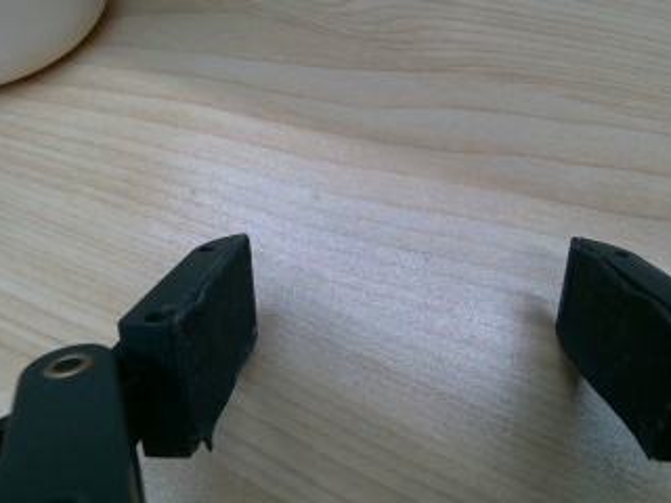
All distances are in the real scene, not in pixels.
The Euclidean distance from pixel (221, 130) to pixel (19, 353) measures 7.5 centimeters.
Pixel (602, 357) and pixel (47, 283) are 12.4 centimeters apart.
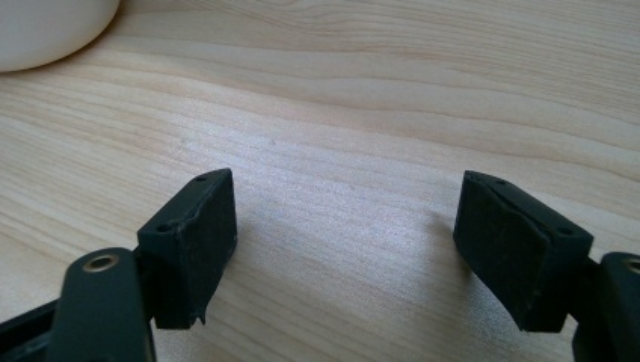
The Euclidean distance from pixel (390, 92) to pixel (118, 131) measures 10.8 centimeters.
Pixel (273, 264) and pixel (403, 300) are 4.1 centimeters apart.
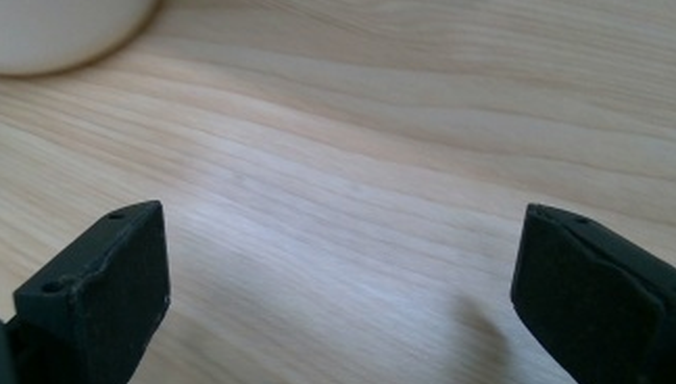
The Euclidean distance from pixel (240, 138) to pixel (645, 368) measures 11.1 centimeters.
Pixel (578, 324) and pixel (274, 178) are 8.4 centimeters apart.
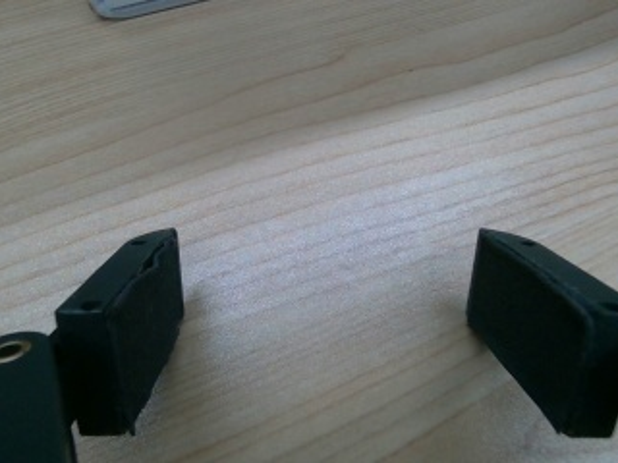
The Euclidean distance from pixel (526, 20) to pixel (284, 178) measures 12.1 centimeters.
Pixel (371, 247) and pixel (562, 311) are 5.3 centimeters apart.
